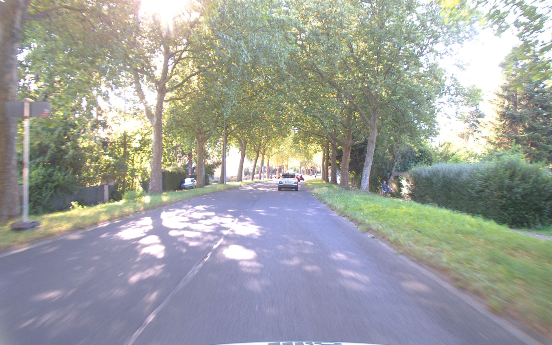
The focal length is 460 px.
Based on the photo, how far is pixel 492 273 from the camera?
653 cm

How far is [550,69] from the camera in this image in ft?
44.4

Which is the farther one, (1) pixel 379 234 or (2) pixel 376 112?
(2) pixel 376 112

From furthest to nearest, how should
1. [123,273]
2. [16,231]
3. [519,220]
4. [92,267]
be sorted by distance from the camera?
[519,220], [16,231], [92,267], [123,273]

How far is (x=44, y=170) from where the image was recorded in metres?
26.6

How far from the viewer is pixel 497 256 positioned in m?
7.46

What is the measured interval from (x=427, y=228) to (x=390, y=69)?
1013 inches

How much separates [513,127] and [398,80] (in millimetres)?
26797

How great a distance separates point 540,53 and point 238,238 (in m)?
11.9

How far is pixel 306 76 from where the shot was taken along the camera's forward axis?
129 ft

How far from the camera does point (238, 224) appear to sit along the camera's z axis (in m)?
13.8

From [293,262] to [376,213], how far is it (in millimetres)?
7378

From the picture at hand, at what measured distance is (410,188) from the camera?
3693 cm

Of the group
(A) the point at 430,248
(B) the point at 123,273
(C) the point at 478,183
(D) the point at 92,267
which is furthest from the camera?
(C) the point at 478,183

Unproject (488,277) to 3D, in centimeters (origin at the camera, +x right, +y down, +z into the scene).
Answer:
(281, 138, 627)

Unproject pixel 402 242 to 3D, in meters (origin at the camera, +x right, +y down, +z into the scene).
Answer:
(2.61, 1.48, 9.90)

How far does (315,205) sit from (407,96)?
12158 millimetres

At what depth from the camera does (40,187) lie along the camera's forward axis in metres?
25.8

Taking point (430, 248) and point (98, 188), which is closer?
point (430, 248)

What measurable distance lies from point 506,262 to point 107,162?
2963 cm

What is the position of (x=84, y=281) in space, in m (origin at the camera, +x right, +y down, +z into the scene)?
(-2.71, 1.48, 6.43)

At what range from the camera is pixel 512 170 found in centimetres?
2228

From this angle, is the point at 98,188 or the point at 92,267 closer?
the point at 92,267
